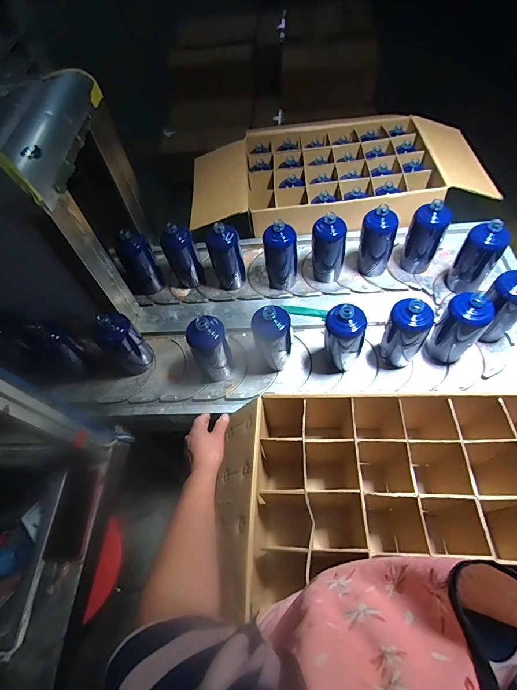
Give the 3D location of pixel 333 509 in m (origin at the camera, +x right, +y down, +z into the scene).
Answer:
(0.154, 0.335, 0.711)

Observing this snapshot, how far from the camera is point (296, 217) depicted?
0.969 meters

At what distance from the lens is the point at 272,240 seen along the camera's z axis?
32.52 inches

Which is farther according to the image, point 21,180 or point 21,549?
point 21,549

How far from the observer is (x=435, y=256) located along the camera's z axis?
0.929 meters

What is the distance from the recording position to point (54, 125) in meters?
0.642

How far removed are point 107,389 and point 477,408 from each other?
0.780m

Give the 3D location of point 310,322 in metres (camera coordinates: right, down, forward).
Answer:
(0.131, -0.057, 0.871)

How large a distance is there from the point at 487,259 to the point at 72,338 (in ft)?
3.306

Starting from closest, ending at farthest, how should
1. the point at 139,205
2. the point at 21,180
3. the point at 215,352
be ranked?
the point at 21,180 → the point at 215,352 → the point at 139,205

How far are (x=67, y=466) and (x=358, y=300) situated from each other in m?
0.797

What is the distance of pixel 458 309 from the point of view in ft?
2.196

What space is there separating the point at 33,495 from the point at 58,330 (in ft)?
1.515

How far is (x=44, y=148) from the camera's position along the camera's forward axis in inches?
24.06

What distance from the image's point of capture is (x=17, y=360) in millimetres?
815

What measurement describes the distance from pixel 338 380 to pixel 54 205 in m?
0.650

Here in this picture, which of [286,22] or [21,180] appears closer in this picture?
[21,180]

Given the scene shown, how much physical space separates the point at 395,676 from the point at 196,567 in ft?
0.912

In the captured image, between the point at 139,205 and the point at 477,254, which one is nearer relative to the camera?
the point at 477,254

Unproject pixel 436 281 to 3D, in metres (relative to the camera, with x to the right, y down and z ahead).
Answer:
(0.454, -0.163, 0.888)

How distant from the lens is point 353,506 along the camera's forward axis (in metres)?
0.699

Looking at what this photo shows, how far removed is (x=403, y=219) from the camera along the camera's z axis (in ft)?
3.164

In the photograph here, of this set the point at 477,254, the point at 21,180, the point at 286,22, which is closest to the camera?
the point at 21,180
